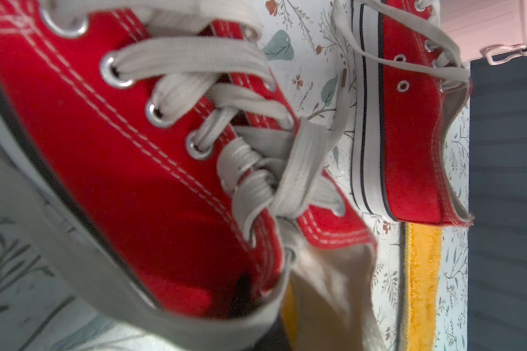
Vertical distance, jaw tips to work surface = 0.039 m
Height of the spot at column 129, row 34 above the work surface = 0.037 m
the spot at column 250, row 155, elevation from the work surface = 0.051 m
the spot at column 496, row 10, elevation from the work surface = 0.077 m
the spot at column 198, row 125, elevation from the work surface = 0.038 m
